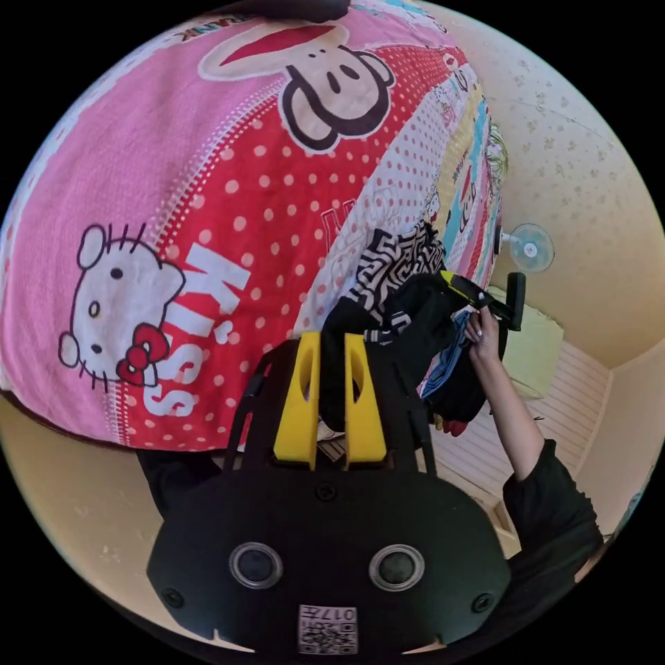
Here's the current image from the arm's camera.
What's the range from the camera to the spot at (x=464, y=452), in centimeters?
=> 174.5 centimeters.
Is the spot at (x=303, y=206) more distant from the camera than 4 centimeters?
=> Yep.
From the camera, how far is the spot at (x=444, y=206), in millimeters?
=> 250 millimeters.
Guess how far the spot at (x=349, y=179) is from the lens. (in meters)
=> 0.116 meters.
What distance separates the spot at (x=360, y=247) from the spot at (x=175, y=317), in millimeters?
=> 141 millimeters.
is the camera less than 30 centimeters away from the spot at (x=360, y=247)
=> Yep.
